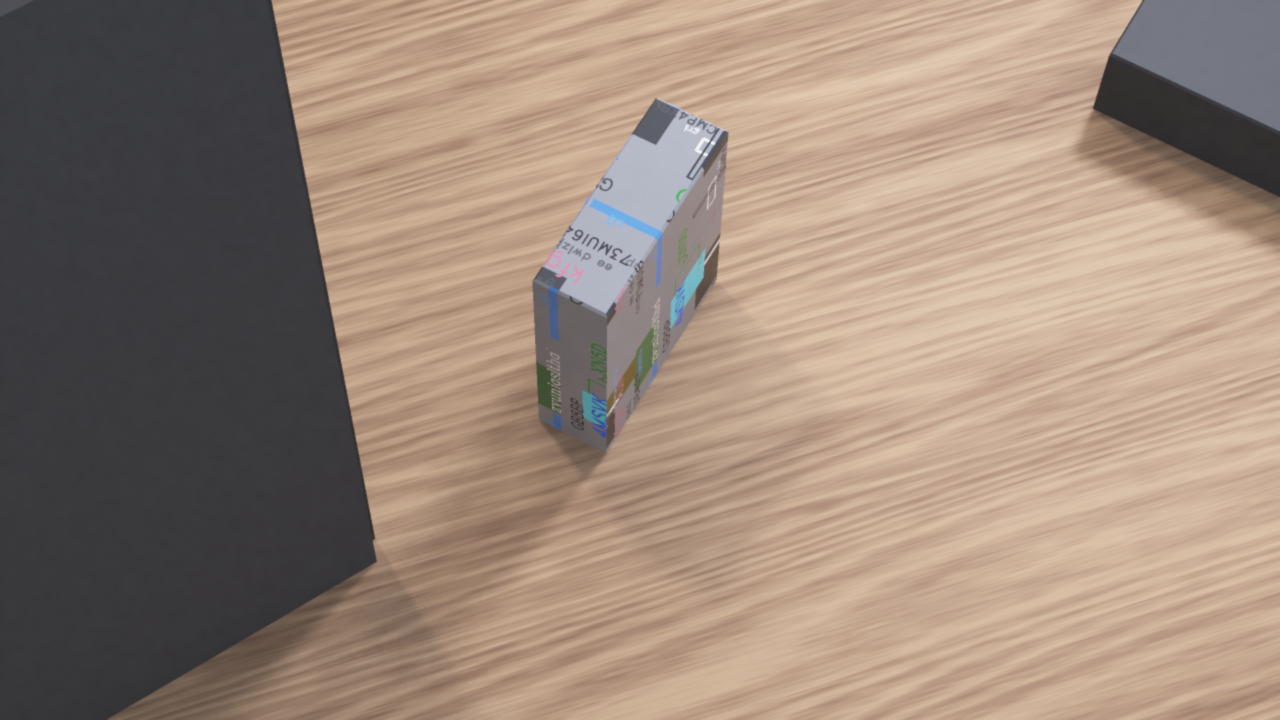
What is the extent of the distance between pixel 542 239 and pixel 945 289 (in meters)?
0.13

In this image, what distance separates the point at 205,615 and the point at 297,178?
0.20 m

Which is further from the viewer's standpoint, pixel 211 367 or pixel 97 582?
pixel 97 582

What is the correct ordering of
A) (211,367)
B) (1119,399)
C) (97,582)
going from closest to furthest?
(211,367), (97,582), (1119,399)

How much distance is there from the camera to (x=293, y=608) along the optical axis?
2.468 feet

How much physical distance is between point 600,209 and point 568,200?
0.348ft

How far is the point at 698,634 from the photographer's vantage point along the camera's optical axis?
2.466 ft

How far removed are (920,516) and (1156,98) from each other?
16.7 centimetres

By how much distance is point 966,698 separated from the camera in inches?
29.25

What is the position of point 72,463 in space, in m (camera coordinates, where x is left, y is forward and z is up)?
(0.139, 0.610, -0.025)

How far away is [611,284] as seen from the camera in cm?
70.8

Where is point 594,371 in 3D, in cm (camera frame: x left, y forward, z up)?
(1.3, 73.6, -0.3)

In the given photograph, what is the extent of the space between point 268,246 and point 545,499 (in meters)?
0.21

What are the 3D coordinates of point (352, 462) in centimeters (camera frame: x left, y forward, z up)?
(8.1, 69.9, -2.9)

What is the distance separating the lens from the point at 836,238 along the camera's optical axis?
81.9 cm

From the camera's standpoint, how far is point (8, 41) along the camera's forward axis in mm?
474

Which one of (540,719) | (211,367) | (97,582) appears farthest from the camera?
(540,719)

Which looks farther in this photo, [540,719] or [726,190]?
[726,190]

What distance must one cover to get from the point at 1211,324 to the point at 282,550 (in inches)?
12.17

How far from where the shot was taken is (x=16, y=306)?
544 mm

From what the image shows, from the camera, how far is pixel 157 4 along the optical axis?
49.2cm

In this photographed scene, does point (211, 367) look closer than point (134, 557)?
Yes

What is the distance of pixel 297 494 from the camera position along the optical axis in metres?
0.69
